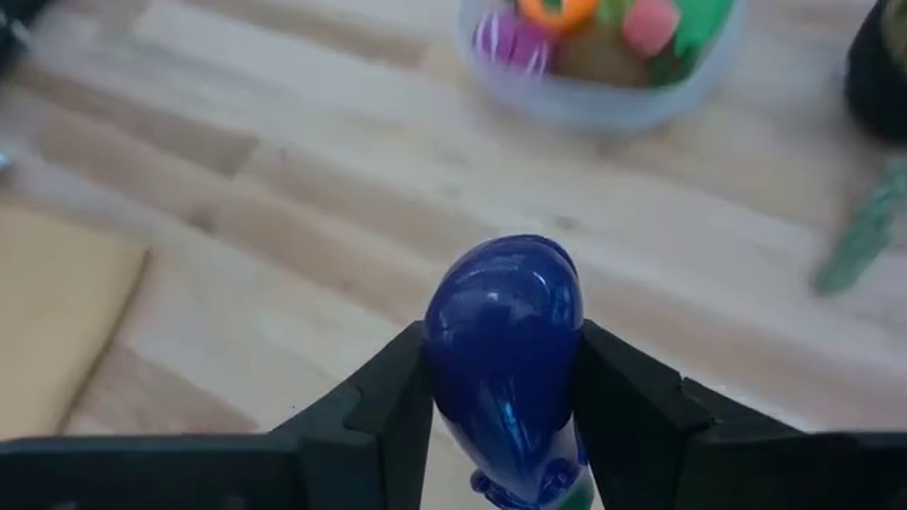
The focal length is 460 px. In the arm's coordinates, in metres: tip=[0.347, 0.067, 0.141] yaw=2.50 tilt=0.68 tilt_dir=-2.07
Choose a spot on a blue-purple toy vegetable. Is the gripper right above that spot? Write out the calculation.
Blue-purple toy vegetable: pixel (505, 319)
Going straight down, the gripper lands at: (500, 336)
Error right in the picture ≈ 0.001 m
Error up in the picture ≈ 0.000 m
Picture right, in the arm's axes = (cos(yaw), sin(yaw)) = (cos(2.50), sin(2.50)) = (-0.801, 0.598)
Picture up, in the arm's axes = (-sin(yaw), cos(yaw)) = (-0.598, -0.801)
Move = error right × picture right + error up × picture up = 0.001 × (-0.801, 0.598) + 0.000 × (-0.598, -0.801) = (-0.001, 0.001) m
New position = tip + move = (0.347, 0.067) + (-0.001, 0.001) = (0.346, 0.068) m
Distance to move = √((-0.001)² + 0.001²) = 0.001 m
Lined up (within 0.02 m)? 0.001 < 0.02, so yes
